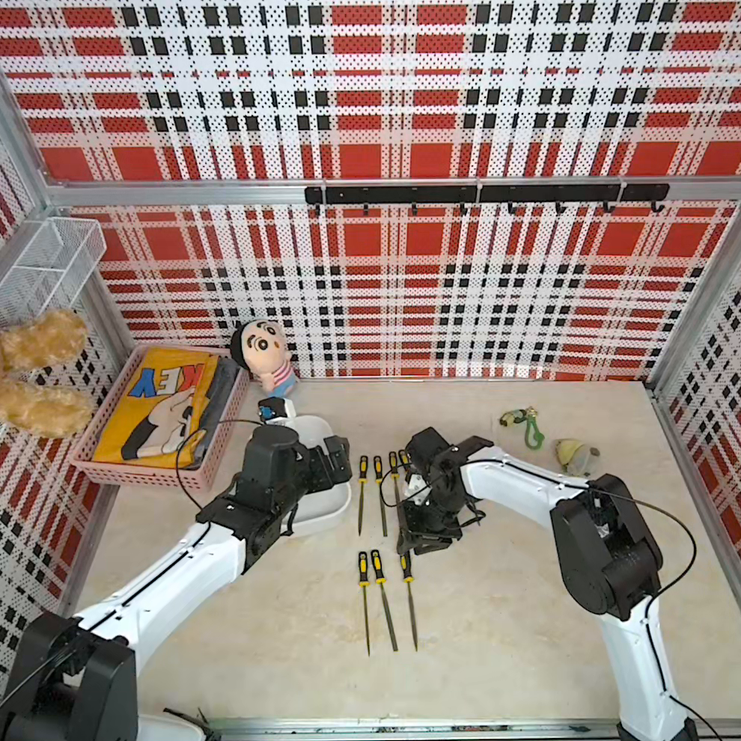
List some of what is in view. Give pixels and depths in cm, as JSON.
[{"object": "pink perforated basket", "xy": [153, 415], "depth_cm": 108.6}, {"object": "yellow printed cloth bag", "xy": [162, 410], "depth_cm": 109.1}, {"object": "cartoon boy doll", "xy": [257, 346], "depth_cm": 110.4}]
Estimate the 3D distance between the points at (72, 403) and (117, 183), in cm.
46.9
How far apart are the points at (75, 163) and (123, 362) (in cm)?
40.4
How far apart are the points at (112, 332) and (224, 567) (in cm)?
76.3
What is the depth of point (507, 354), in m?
1.254
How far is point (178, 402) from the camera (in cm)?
109.1
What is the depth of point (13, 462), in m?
0.850
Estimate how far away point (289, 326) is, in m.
1.186
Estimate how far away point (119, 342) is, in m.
1.149
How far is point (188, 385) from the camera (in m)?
1.105
